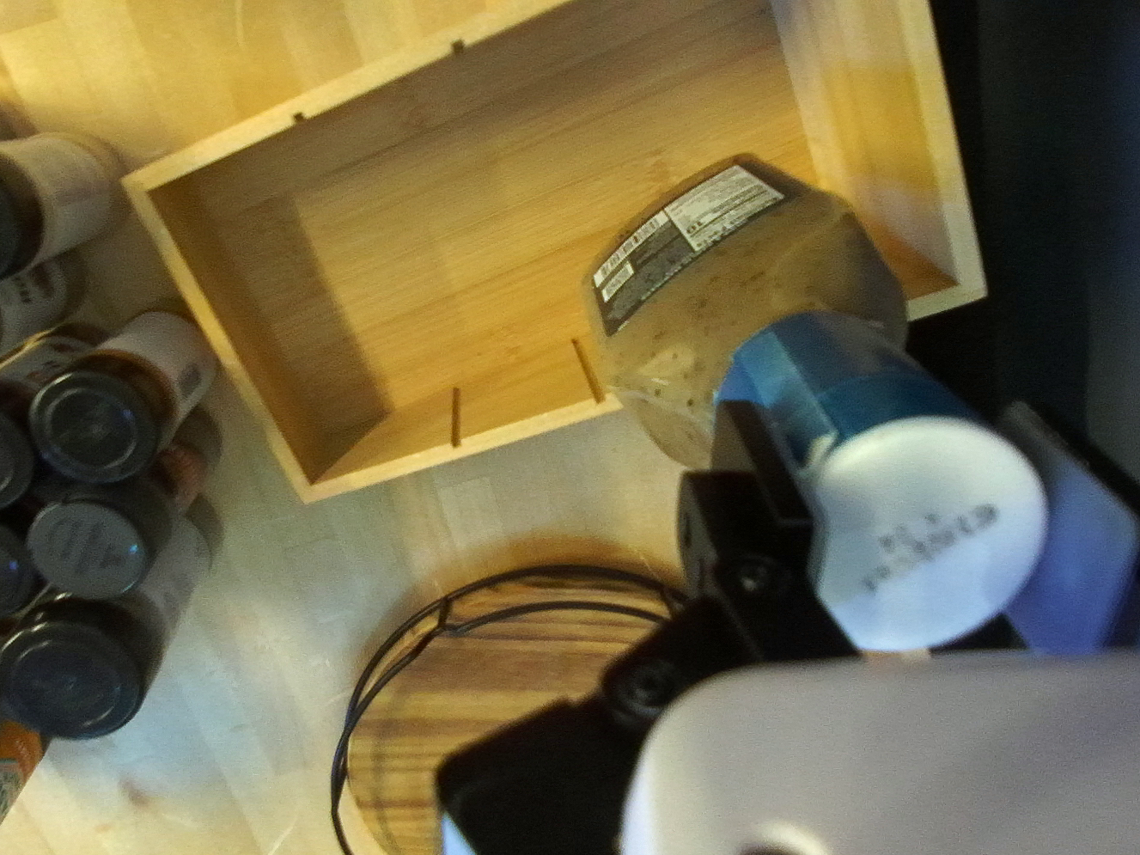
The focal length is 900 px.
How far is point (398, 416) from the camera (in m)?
0.42
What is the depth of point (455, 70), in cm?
37.8
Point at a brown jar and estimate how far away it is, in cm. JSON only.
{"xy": [752, 283], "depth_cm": 20.8}
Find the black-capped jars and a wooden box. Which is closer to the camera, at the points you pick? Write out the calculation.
Black-capped jars: at (92, 421), depth ≈ 32.2 cm
Wooden box: at (460, 241), depth ≈ 40.5 cm
Comparison: 32.2 < 40.5
Closer: black-capped jars
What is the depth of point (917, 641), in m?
0.15
